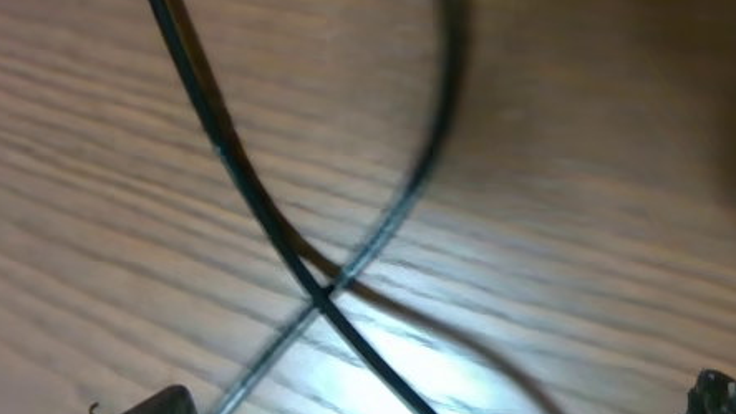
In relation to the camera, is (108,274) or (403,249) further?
(108,274)

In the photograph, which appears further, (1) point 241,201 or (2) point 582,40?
(1) point 241,201

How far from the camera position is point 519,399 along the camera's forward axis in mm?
149

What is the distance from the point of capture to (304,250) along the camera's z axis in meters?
0.164

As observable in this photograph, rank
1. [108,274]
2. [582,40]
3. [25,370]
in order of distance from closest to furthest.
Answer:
1. [582,40]
2. [108,274]
3. [25,370]

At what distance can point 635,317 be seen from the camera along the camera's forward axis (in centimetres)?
13.3

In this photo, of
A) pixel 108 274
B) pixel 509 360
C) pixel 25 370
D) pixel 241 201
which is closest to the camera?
pixel 509 360

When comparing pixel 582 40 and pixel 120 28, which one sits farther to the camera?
pixel 120 28

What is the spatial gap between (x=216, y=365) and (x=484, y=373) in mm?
90

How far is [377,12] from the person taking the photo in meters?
0.143

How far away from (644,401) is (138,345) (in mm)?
164

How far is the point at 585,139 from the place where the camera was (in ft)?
0.427

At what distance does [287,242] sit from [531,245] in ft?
0.235

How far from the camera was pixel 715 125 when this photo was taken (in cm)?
11.9

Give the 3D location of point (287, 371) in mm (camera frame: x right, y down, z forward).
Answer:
(-25, 53, 174)

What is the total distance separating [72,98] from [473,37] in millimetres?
128

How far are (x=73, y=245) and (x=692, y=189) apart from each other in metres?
0.193

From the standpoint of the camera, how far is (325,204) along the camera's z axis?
0.519 feet

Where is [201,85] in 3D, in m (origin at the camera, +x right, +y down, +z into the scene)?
(-0.048, -0.035, 0.165)

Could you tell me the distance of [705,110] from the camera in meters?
0.120

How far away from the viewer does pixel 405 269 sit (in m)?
0.153

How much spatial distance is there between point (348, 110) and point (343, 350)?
0.072m

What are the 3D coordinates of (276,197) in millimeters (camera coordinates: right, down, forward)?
(-27, -2, 163)
